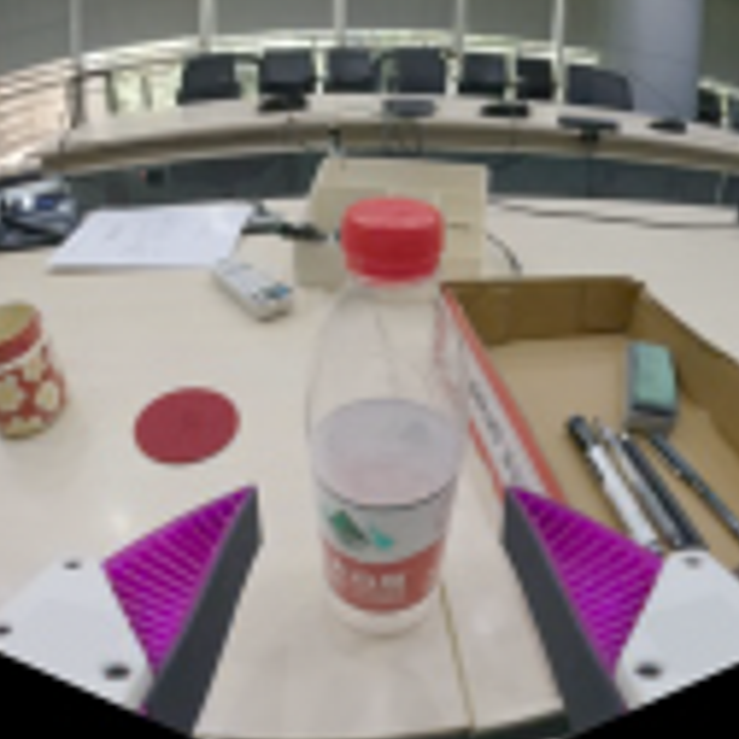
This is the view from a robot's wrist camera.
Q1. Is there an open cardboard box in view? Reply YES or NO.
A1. YES.

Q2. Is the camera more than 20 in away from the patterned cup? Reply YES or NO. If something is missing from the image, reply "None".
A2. NO.

